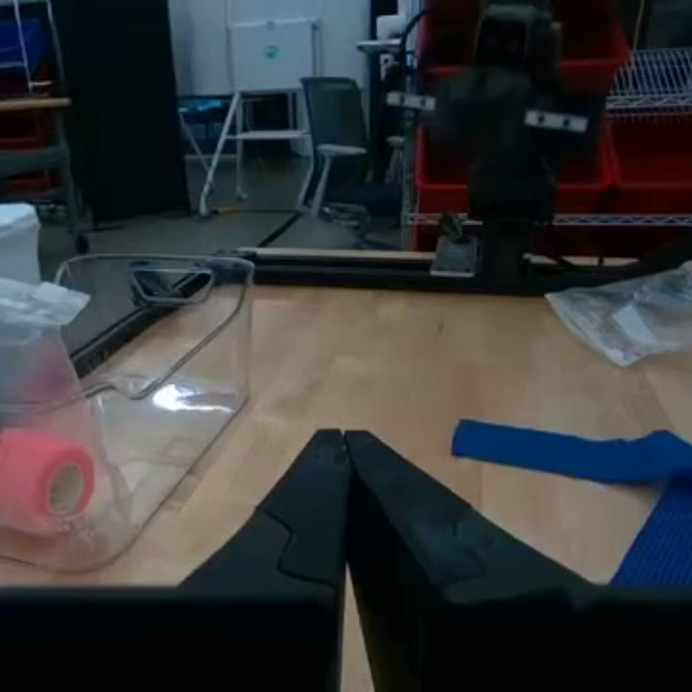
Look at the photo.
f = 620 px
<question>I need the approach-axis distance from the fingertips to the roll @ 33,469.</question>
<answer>18.7 centimetres</answer>
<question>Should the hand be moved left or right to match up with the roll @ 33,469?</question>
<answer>left</answer>
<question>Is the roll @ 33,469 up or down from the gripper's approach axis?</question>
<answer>down</answer>
